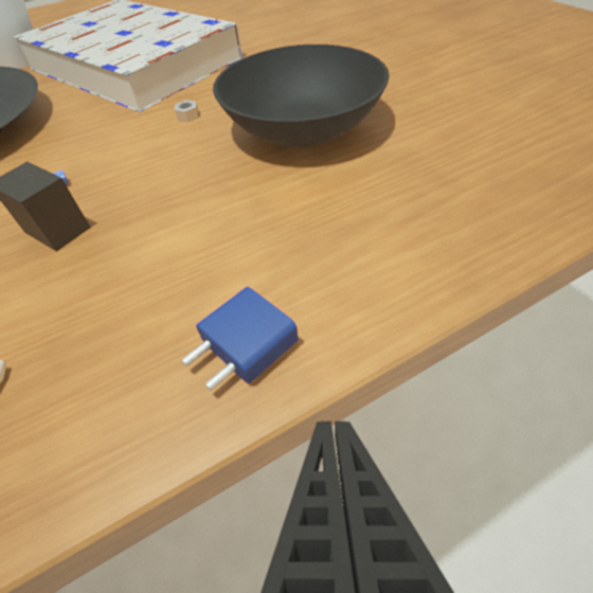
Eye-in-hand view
* **closer to viewer the bowl at <301, 92> vs the block at <42, 205>:** The block
* **camera range to the book at <131, 51>:** 16.0 inches
* **the nut at <186, 110> depth from viewpoint:** 14.5 inches
* **sensor-to-charger at <245, 336> distance:** 7.7 inches
* **proximity winner the point at <47, 107> vs the point at <149, 269>:** The point at <149, 269>
